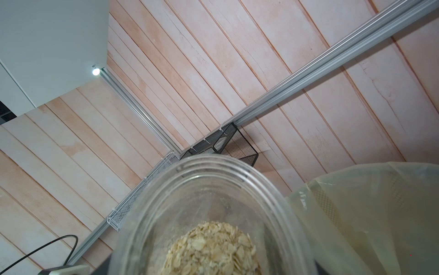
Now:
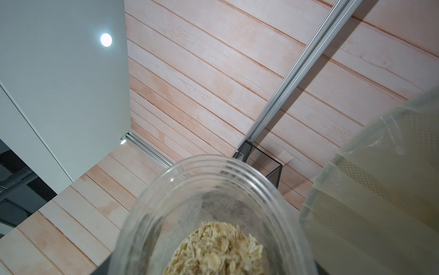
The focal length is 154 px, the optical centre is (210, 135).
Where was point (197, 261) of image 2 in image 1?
moved
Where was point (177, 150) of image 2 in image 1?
[157, 105]
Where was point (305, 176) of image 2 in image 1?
[273, 167]
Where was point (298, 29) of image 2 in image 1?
[329, 22]
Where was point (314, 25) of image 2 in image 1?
[346, 25]
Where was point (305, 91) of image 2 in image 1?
[306, 94]
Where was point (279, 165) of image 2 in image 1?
[256, 153]
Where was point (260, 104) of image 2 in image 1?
[257, 90]
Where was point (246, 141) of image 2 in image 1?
[232, 124]
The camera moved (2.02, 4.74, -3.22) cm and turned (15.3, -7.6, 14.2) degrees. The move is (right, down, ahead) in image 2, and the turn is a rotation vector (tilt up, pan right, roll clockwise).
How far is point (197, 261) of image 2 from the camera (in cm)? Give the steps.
In image 1: it moved, so can't triangulate
Depth by eye ≈ 7.0 cm
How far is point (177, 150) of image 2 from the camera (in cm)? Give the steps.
In image 1: (157, 105)
Lens distortion: small
With the camera's turn undone = (157, 105) rotated by (-15.3, 7.6, -14.2) degrees = (179, 157)
Parallax in y = 157 − 150 = 7 px, too small to triangulate
Depth by eye ≈ 77.1 cm
